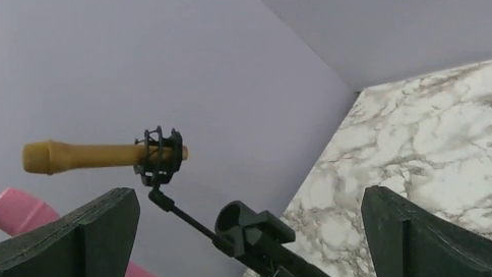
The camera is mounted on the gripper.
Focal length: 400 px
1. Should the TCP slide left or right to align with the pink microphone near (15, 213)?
For the pink microphone near (15, 213), it's left.
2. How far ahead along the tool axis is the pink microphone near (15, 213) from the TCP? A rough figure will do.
Estimated 12 cm.
